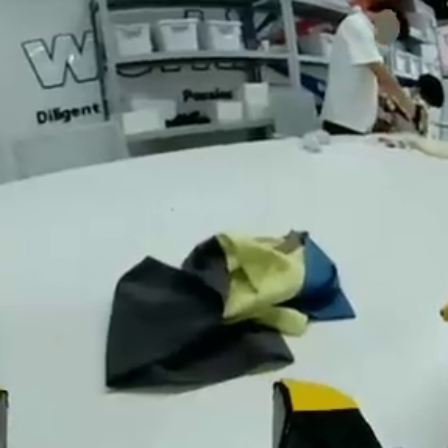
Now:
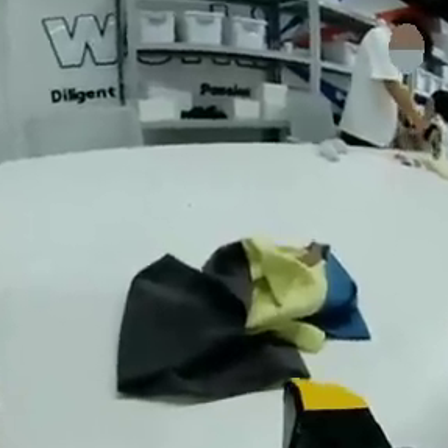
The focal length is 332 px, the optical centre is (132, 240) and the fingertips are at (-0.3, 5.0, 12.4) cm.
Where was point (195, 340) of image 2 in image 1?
[178, 334]
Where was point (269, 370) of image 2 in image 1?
[251, 356]
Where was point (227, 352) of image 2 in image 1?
[208, 342]
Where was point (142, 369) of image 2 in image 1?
[129, 365]
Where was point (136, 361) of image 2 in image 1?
[123, 358]
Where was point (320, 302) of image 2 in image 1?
[298, 285]
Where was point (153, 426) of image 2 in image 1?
[143, 419]
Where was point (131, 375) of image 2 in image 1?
[119, 371]
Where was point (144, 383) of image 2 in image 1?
[131, 377]
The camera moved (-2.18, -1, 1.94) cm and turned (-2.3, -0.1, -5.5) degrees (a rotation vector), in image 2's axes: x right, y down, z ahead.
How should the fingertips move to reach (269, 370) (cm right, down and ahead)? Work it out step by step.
Same point in image 1: (251, 356)
Lens distortion: too large to triangulate
Estimated depth: about 25.9 cm
Right of the camera: about 12.1 cm
Down from the camera: about 11.5 cm
From the fingertips = (right, down, depth) - fingertips = (12.1, 11.5, 25.9) - (-0.3, 5.0, 12.4) = (12.4, 6.5, 13.5) cm
If I closed now, would that point be between the fingertips? no
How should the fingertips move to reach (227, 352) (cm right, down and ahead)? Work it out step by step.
Same point in image 1: (208, 342)
Lens distortion: too large to triangulate
Estimated depth: about 27.4 cm
Right of the camera: about 8.4 cm
Down from the camera: about 9.9 cm
From the fingertips = (right, down, depth) - fingertips = (8.4, 9.9, 27.4) - (-0.3, 5.0, 12.4) = (8.7, 4.9, 15.0) cm
If I closed now, would that point be between the fingertips? no
